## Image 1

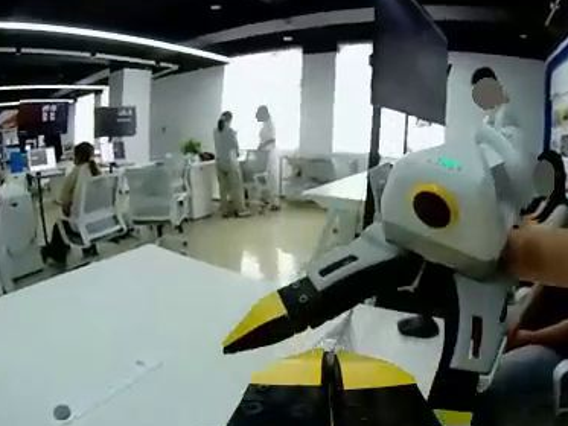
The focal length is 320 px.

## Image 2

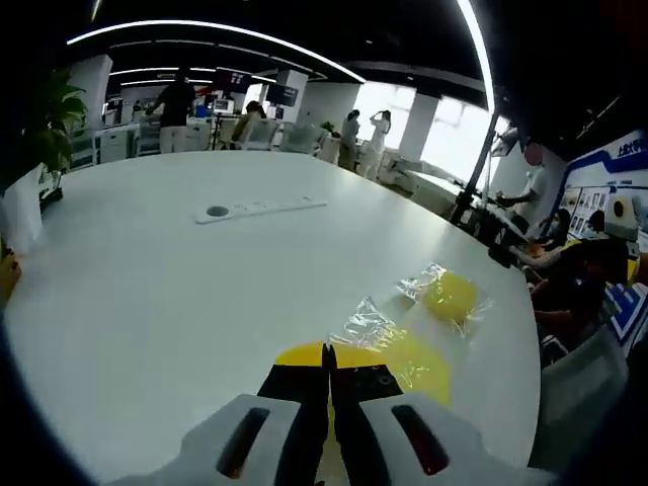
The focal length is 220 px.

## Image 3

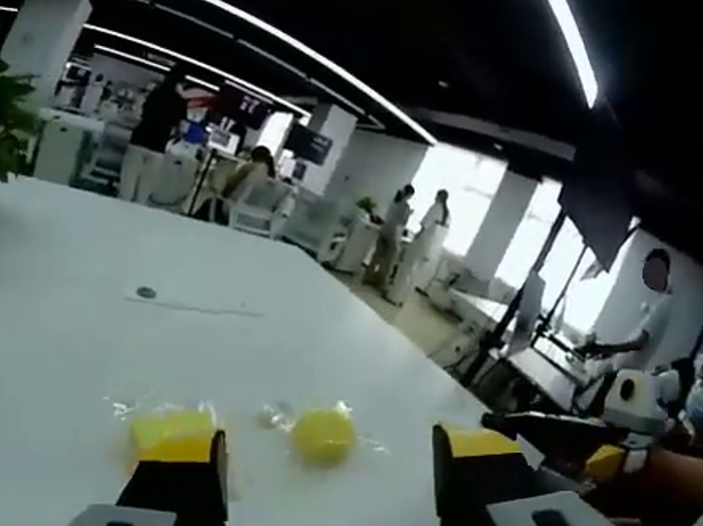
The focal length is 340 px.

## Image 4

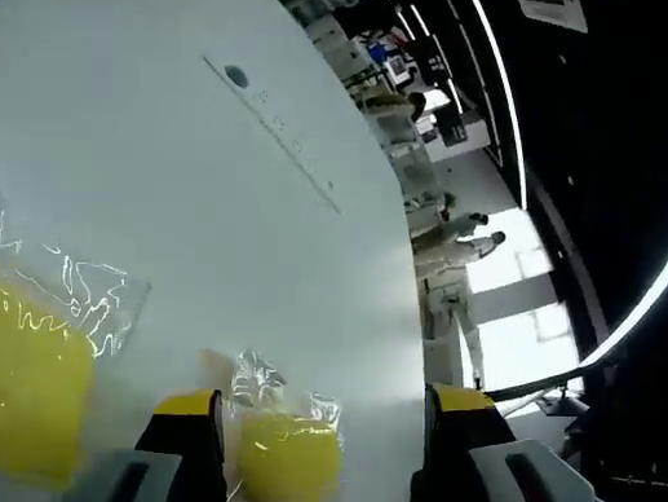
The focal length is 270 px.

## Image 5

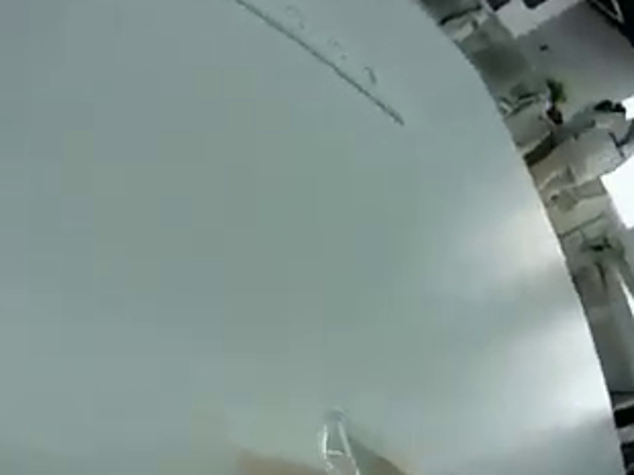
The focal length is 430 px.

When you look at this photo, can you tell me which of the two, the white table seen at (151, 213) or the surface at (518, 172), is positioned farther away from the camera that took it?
The surface at (518, 172)
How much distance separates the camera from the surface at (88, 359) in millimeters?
98 mm
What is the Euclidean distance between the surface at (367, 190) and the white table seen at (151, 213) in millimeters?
137 mm
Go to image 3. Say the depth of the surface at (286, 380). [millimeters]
513 mm
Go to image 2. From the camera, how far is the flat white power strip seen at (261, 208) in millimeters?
392 mm
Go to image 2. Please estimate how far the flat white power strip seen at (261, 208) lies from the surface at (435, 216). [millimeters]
610 mm
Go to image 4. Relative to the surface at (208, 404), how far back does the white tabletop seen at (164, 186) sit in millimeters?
77 mm
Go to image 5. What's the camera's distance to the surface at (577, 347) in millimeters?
443 mm
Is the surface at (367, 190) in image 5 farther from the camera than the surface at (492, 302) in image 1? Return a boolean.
True
